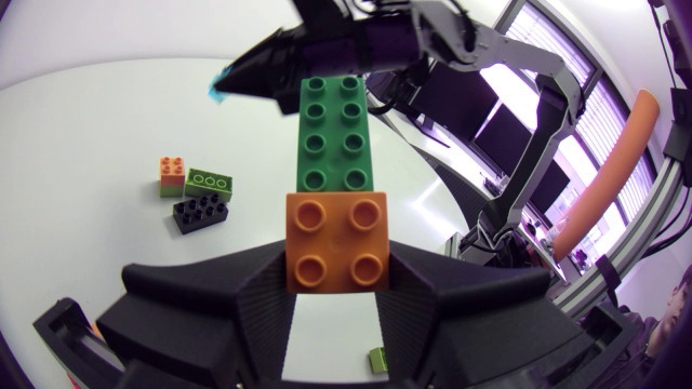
For the orange brick at 337,238, the width is 3.5 centimetres.
The z-distance from the camera to the orange brick at 337,238 is 8.2 centimetres.
